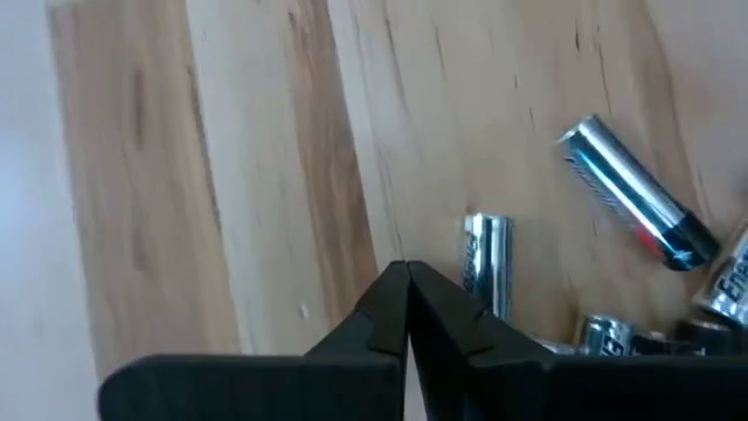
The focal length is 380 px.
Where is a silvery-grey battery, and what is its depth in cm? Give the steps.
Position in the image: (671, 232)
Opposite edges: (570, 130), (702, 263)
Span in pixels = sqrt((702 - 570)^2 + (263 - 130)^2) = 187 px
Real span ≈ 4.9 cm
Depth = focal length * real span / span in pixels = 380 * 4.9 / 187 = 10.0 cm
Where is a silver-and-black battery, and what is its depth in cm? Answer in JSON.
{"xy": [603, 335], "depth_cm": 10.0}
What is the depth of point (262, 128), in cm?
11.2
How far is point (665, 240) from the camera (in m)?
0.099
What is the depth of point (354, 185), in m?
0.111
